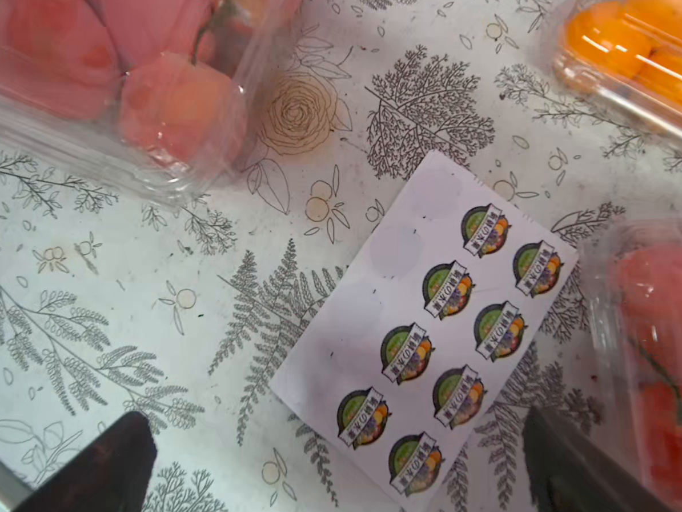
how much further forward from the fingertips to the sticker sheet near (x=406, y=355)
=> 5.4 cm
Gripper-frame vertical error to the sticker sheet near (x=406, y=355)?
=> down: 2.9 cm
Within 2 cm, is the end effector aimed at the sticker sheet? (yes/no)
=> no
